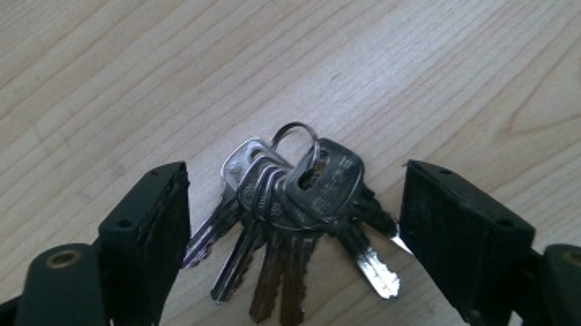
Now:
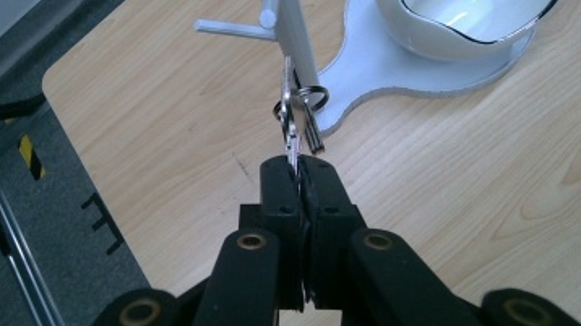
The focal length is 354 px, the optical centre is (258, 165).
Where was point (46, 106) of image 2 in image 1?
out of view
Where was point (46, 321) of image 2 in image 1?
out of view
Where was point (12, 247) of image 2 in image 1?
out of view
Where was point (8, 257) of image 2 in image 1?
out of view
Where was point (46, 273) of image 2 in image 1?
out of view
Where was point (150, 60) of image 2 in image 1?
out of view
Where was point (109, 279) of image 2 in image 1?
out of view
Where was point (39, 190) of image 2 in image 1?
out of view
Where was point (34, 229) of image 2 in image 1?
out of view
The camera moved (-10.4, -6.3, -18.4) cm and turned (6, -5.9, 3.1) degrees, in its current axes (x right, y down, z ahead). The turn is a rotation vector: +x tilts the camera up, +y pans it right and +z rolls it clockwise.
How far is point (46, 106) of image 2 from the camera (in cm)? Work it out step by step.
Match in image 1: out of view, so can't triangulate
Depth ≈ 128.4 cm
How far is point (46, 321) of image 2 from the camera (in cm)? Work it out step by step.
Match in image 1: out of view, so can't triangulate
Depth ≈ 109.4 cm
